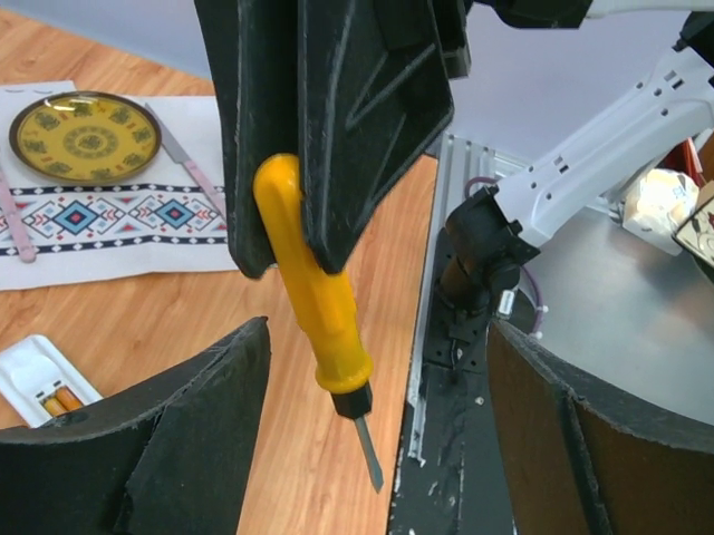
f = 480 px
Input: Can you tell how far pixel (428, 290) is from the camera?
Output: 0.571 meters
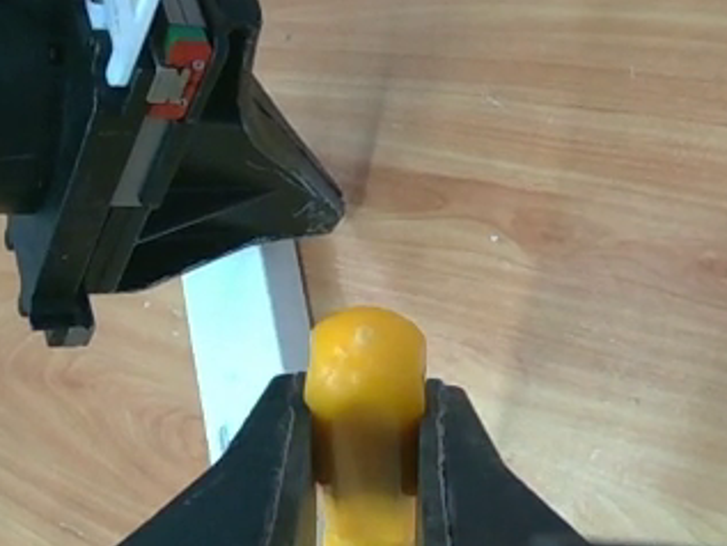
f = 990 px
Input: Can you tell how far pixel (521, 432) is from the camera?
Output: 0.275 meters
